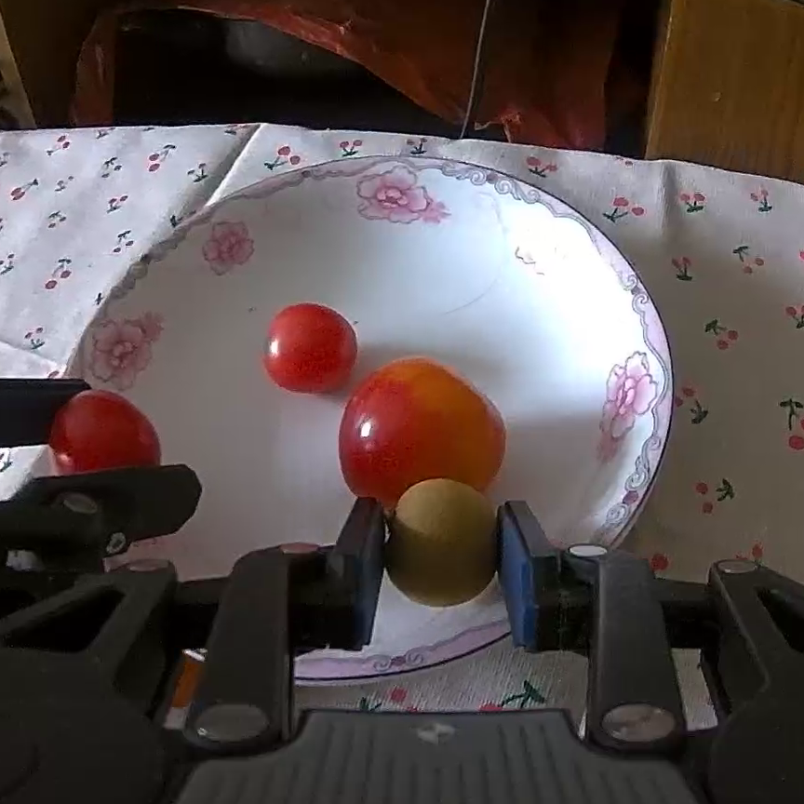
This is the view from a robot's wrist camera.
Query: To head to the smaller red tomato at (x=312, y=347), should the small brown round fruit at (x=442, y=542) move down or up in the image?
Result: Up.
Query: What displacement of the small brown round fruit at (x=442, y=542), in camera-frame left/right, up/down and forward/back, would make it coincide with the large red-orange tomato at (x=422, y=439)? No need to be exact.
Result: Left by 4mm, then up by 15mm, then forward by 38mm.
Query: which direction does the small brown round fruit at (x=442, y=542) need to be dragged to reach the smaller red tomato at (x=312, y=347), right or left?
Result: Left.
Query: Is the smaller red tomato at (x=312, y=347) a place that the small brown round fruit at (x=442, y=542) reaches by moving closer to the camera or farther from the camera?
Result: Farther.
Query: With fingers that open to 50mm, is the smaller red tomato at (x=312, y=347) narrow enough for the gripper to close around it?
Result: Yep.
